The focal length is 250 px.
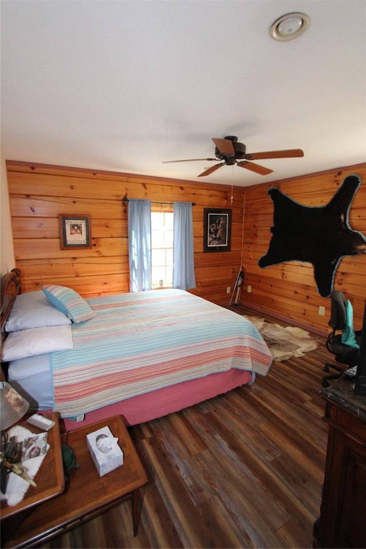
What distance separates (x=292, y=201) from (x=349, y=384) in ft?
11.5

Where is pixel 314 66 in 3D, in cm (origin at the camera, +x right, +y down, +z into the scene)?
(67, -105, 125)

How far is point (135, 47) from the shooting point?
3.66 feet

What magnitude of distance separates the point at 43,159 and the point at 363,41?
3182 mm

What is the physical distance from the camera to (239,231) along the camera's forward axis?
5062 millimetres

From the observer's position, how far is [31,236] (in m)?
3.26

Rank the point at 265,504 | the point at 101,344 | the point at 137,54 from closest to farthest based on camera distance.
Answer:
the point at 137,54
the point at 265,504
the point at 101,344

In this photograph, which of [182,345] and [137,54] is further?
[182,345]

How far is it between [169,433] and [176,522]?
631 millimetres

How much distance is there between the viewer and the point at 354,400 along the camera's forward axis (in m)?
1.05

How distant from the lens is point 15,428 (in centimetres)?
134

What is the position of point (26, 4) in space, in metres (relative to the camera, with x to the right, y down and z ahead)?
(-0.57, -0.98, 0.90)

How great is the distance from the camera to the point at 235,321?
2463 mm

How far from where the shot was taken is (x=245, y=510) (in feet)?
4.80

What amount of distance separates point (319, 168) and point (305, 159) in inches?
26.1

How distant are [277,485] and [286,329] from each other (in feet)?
8.71

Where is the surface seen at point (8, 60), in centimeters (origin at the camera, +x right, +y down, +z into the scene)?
(-86, -105, 121)

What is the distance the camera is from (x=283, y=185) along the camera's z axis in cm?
416

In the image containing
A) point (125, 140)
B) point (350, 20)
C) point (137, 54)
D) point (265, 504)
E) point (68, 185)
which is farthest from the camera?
point (68, 185)

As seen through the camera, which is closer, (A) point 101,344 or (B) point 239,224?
(A) point 101,344

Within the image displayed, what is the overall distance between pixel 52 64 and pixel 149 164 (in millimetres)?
1988

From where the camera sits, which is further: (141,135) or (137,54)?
(141,135)

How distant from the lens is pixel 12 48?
3.70 feet
